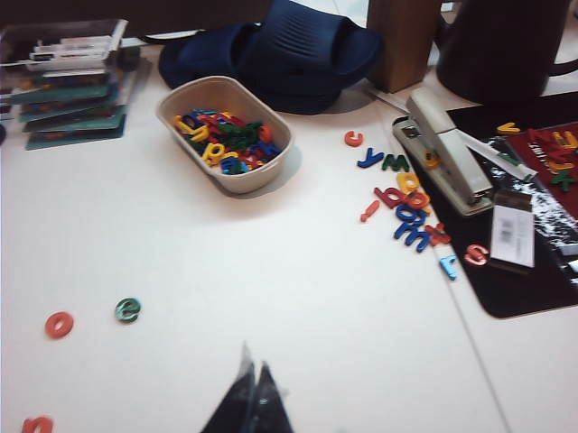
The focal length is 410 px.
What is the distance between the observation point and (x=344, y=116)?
0.56 meters

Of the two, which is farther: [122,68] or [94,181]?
[122,68]

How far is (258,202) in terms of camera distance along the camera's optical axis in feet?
1.55

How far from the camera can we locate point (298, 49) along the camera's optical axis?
50.1 cm

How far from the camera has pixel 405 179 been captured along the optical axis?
475 mm

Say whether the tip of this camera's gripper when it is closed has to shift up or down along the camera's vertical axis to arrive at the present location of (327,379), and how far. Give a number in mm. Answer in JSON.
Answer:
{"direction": "down", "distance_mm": 101}

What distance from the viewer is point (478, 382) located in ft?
1.12

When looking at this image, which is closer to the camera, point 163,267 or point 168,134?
point 163,267

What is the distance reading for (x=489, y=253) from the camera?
0.40 metres

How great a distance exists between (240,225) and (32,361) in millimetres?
228

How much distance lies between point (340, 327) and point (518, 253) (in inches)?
7.33

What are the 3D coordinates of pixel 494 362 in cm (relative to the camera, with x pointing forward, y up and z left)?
(35.0, -12.5, -17.0)

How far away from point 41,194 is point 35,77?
0.578 ft

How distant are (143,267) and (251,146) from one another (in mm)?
194

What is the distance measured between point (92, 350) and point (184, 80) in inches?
14.91

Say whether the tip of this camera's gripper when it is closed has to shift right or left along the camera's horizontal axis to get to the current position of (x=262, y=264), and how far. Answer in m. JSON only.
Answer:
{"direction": "left", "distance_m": 0.024}

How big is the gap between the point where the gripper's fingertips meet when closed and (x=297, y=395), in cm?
26.9

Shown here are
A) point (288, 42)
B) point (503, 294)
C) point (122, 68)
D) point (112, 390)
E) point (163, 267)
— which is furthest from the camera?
point (122, 68)

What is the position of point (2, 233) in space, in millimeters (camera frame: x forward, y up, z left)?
(461, -20, 327)

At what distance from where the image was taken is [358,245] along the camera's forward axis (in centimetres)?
42.9

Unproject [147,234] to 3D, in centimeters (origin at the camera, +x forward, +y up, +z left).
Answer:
(45.0, -2.2, 16.0)

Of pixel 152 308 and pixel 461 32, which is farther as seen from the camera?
pixel 461 32

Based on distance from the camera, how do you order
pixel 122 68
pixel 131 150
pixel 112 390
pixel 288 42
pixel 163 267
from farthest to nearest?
pixel 122 68 → pixel 131 150 → pixel 288 42 → pixel 163 267 → pixel 112 390

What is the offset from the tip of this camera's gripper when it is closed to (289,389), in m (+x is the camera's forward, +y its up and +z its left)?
(0.248, -0.108, -0.005)

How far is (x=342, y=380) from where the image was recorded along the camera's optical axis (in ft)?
1.14

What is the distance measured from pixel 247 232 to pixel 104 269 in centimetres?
15.1

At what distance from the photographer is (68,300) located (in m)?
0.41
